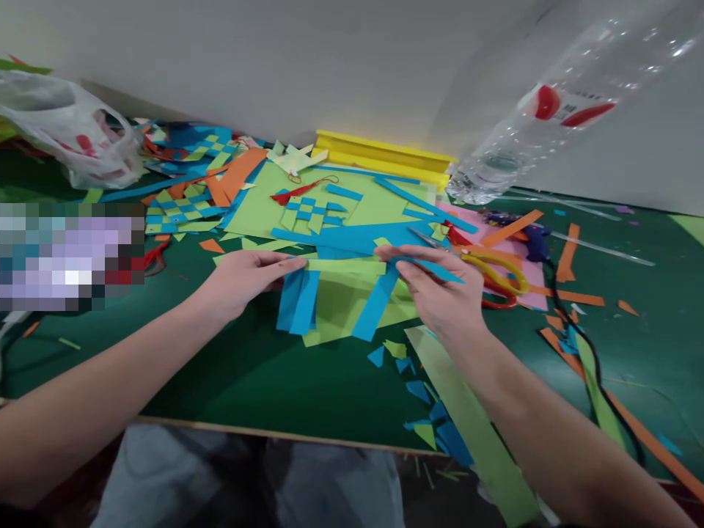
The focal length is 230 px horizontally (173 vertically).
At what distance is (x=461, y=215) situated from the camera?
432 millimetres

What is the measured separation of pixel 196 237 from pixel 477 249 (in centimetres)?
41.9

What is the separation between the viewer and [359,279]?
30.4 cm

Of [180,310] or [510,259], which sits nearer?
[180,310]

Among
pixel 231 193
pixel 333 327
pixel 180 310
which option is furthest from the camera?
pixel 231 193

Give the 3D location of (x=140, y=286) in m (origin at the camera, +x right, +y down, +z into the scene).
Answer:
(-0.258, 0.037, 0.250)

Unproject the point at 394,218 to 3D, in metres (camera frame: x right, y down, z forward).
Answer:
(0.066, -0.098, 0.386)

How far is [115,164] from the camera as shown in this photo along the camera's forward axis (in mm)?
287

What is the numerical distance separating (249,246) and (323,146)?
0.300m

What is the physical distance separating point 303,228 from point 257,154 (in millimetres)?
230

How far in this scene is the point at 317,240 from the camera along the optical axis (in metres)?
0.326

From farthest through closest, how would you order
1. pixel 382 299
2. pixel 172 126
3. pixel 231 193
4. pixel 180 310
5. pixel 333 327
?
pixel 172 126, pixel 231 193, pixel 333 327, pixel 382 299, pixel 180 310

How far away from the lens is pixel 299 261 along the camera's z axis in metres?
0.240

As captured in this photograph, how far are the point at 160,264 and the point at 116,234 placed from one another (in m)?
0.076

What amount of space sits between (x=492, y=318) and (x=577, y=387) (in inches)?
4.85

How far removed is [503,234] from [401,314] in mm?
285

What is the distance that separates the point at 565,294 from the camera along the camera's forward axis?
0.377 metres

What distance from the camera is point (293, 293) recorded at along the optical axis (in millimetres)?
241

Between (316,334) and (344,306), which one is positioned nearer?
(316,334)

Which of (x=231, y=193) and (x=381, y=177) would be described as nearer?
(x=231, y=193)

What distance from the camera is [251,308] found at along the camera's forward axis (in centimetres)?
25.0

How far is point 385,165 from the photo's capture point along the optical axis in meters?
0.438

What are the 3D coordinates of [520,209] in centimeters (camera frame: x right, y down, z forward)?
(32.8, -14.2, 50.0)
